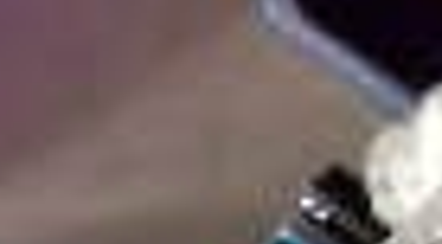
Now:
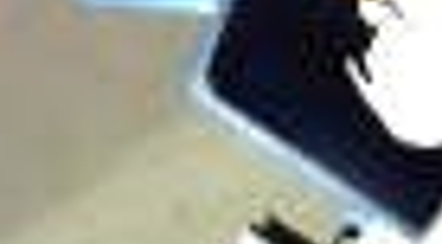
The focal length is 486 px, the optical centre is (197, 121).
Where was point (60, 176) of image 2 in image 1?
[88, 93]
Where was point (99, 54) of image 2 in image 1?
out of view
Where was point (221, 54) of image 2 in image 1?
out of view
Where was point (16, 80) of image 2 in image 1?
out of view
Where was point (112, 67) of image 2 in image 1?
out of view
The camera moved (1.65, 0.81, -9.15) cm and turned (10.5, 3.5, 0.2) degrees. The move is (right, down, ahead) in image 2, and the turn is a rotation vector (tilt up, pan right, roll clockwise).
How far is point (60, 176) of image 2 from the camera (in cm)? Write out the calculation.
Match in image 1: (88, 93)
Lens distortion: small
Without the rotation = (88, 93) rotated by (-10.5, -3.5, -0.2) degrees = (56, 183)
Parallax in y = 183 - 176 = 7 px, too small to triangulate
Depth ≈ 171.8 cm
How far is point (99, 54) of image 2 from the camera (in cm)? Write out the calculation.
Match in image 1: out of view, so can't triangulate
Depth ≈ 151.6 cm
